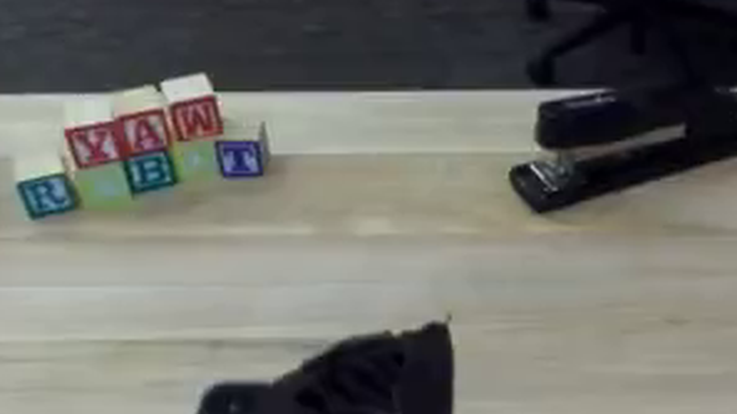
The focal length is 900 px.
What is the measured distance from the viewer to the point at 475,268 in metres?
0.536

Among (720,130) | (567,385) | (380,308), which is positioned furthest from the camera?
(720,130)

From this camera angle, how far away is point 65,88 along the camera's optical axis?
2.585 m

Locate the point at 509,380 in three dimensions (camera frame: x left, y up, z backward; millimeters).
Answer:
(-74, -91, -463)

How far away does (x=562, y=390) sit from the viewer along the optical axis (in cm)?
45.6

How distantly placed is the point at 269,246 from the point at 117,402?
13.8 centimetres

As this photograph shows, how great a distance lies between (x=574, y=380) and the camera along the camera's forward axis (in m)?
0.461

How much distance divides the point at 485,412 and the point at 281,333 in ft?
0.409

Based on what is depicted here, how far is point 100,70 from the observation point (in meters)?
2.674

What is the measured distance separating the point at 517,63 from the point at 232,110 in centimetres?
202.8

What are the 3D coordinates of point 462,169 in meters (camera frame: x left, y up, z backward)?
(-0.065, 0.025, -0.619)

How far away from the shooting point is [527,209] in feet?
1.901

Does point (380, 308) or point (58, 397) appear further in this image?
point (380, 308)

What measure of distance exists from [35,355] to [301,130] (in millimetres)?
252

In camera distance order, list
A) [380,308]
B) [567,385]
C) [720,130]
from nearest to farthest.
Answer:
[567,385] → [380,308] → [720,130]

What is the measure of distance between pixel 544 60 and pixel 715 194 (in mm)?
1978

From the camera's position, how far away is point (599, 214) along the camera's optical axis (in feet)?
1.873

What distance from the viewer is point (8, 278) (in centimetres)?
55.2

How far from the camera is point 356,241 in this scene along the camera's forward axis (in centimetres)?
56.3

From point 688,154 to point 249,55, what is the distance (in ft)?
7.287

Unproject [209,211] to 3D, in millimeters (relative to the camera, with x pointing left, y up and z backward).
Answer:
(101, -4, -594)

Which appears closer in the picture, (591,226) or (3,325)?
(3,325)
